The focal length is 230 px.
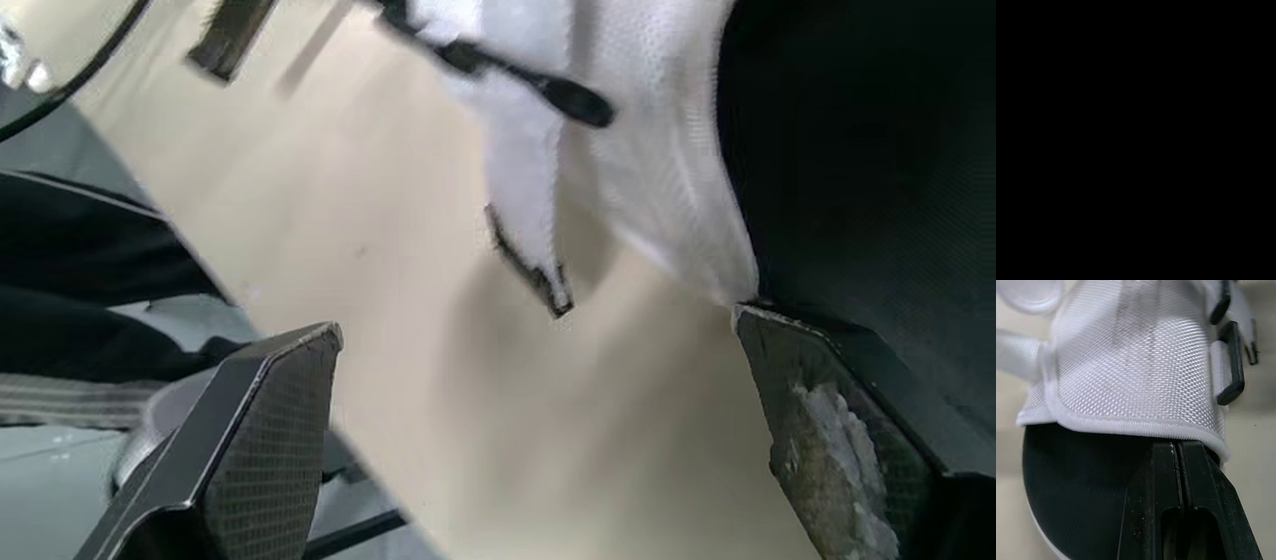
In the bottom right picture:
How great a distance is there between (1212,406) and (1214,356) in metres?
0.024

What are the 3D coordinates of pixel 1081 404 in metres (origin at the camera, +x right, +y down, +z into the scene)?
(-0.023, -0.006, 0.098)

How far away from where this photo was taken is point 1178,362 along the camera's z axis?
98 millimetres

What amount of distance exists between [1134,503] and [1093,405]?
0.156 ft

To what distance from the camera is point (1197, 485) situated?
61 millimetres

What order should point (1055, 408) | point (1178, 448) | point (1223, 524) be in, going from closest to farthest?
1. point (1223, 524)
2. point (1178, 448)
3. point (1055, 408)

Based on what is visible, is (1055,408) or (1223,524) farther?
(1055,408)

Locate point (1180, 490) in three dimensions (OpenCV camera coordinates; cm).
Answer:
(1.2, 1.9, 6.1)

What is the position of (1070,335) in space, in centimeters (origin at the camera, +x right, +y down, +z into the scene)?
(-3.7, -4.8, 13.0)

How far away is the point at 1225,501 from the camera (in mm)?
59

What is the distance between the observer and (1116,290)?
0.407 feet

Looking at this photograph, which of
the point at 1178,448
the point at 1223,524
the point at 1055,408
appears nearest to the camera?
the point at 1223,524

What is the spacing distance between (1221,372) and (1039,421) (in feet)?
0.293

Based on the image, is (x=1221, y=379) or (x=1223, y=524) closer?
(x=1223, y=524)

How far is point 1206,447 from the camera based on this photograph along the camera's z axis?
0.279 ft

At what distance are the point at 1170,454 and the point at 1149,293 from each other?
8.8cm

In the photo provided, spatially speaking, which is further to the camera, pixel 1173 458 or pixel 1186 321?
pixel 1186 321

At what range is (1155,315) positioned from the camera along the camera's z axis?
10.8 centimetres

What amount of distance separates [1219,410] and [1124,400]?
0.043 m

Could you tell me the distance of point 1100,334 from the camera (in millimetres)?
114

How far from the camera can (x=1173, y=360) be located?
97mm

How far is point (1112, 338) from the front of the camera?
108 mm

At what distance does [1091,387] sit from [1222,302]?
0.076 m
